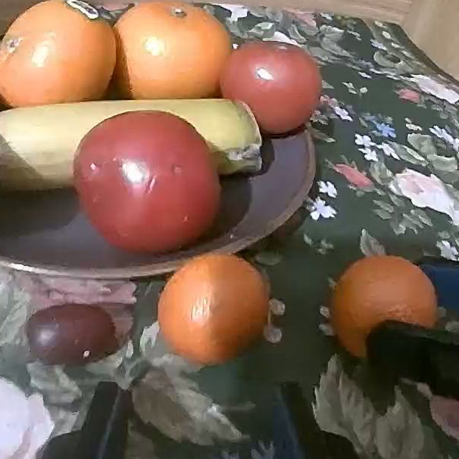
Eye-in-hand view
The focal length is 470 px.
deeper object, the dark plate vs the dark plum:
the dark plate
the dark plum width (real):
19 millimetres
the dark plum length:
27 millimetres
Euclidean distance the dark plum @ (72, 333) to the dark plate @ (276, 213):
90 millimetres
